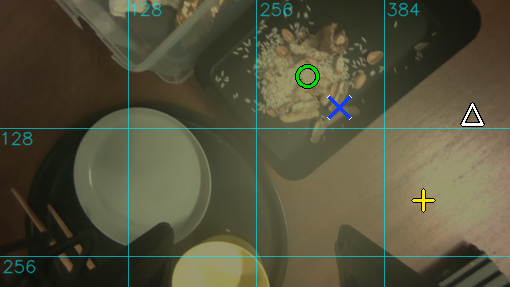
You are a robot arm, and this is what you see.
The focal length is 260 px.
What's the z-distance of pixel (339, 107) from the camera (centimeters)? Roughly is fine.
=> About 32 cm
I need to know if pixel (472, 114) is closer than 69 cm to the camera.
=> Yep
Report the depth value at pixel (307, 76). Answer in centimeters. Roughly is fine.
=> About 31 cm
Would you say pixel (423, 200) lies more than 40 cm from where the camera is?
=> Nope
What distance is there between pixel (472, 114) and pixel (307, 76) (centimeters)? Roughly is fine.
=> About 21 cm
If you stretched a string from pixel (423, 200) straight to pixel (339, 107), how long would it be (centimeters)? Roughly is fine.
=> About 16 cm
